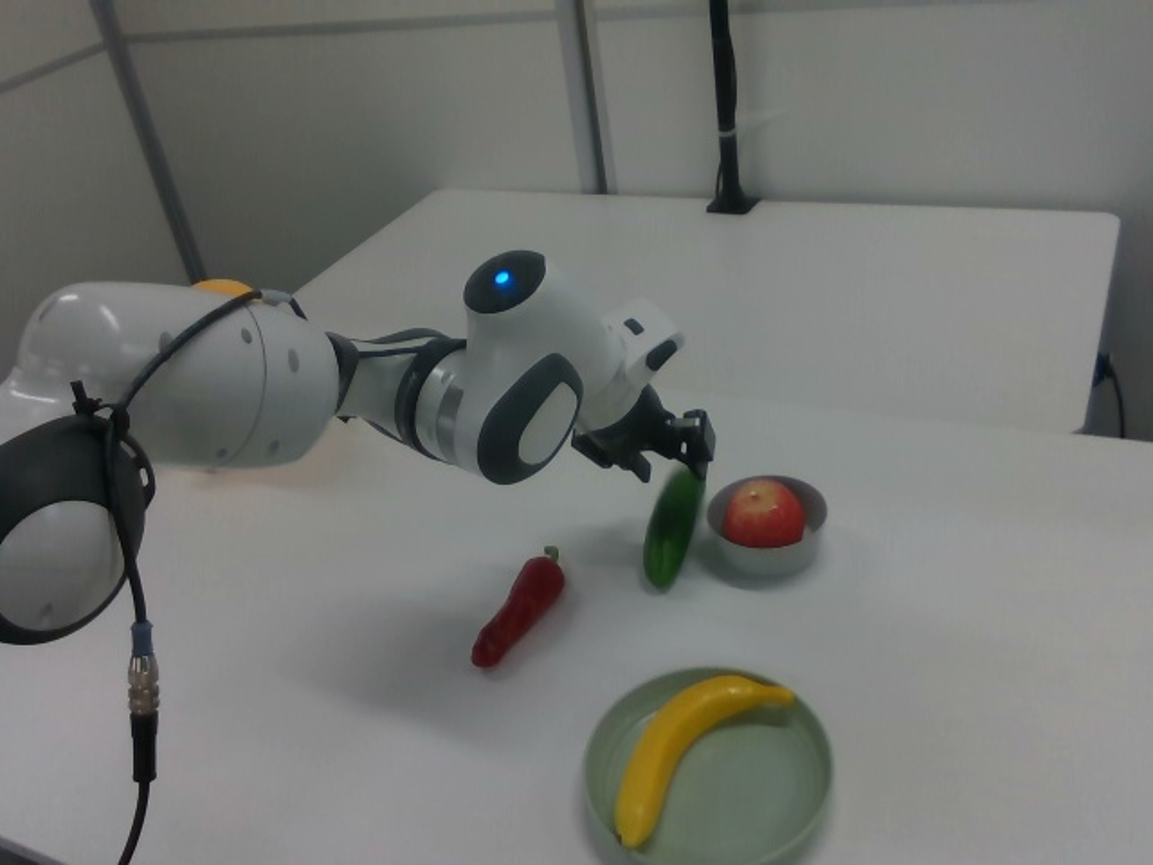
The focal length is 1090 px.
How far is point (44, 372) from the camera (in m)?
0.588
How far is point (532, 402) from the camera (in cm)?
83.8
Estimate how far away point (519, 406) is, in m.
0.833
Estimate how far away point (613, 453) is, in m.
1.099
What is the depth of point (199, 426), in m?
0.629
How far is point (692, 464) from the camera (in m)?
1.064
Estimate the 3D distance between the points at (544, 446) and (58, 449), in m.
0.395
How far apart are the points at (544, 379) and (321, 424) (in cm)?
20.9
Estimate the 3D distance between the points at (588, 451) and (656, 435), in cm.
8.5
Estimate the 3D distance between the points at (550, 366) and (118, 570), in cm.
38.2
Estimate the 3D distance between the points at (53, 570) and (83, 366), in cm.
11.9
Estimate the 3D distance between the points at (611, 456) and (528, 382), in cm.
27.5
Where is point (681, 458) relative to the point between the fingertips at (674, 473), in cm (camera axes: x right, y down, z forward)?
0.2, -1.6, -6.1
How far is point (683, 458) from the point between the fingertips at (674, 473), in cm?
6.4
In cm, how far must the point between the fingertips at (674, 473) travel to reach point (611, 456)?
7.1
